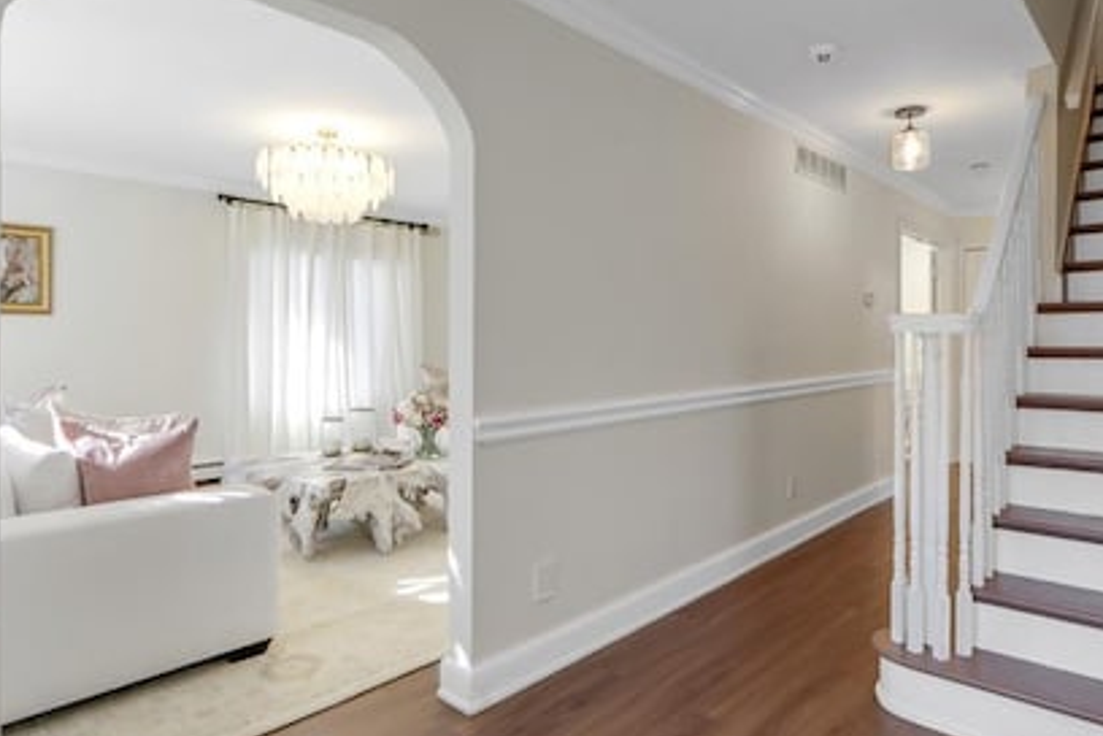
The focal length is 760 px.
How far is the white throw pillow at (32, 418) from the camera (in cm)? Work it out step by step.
Endpoints: (1, 402), (60, 402)
Actual span ~ 29.6 cm
Span in pixels = 60 - 1 = 59 px
Distance from the camera = focal length * actual span / span in pixels = 760 * 29.6 / 59 = 381.3 cm
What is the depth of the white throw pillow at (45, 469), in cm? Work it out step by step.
Endpoints: (12, 426), (12, 515)
Actual span ~ 29.4 cm
Span in pixels = 515 - 426 = 89 px
Distance from the camera = focal length * actual span / span in pixels = 760 * 29.4 / 89 = 251.1 cm
